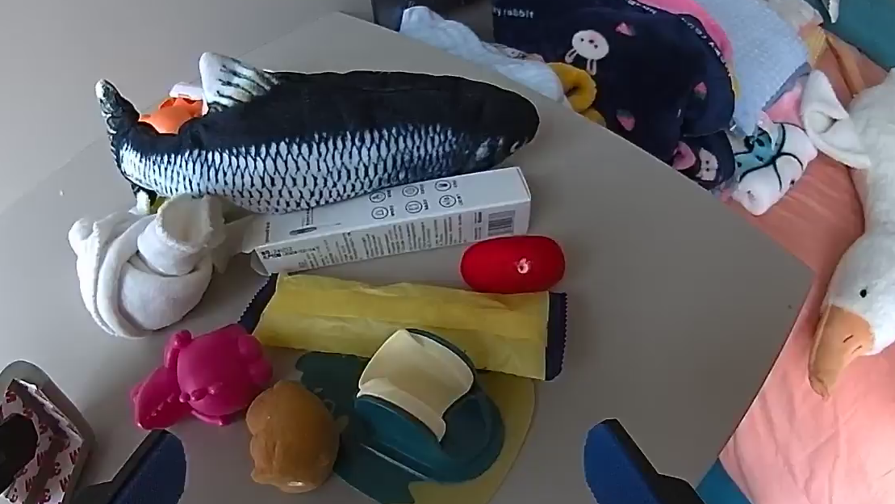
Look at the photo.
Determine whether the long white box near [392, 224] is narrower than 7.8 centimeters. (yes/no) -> yes
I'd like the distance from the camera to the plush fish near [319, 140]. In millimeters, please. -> 213 millimeters
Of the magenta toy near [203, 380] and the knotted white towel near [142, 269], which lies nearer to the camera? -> the magenta toy
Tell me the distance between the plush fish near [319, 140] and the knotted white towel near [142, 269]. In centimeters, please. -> 10.7 centimeters
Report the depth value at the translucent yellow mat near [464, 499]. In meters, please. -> 0.185 meters
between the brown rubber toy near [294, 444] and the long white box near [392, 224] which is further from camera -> the long white box
